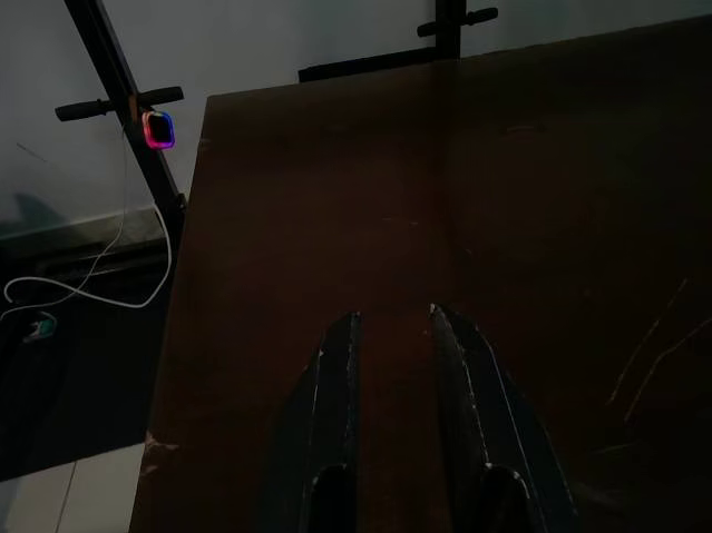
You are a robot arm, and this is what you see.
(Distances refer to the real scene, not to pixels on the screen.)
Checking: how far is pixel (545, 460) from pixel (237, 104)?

about 0.578 m

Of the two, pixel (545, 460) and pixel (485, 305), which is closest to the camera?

pixel (545, 460)

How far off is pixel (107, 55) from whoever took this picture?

about 0.914 m

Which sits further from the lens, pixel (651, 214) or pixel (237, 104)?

pixel (237, 104)

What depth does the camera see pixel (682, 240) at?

about 0.280 m

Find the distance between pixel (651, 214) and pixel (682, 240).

about 0.032 m

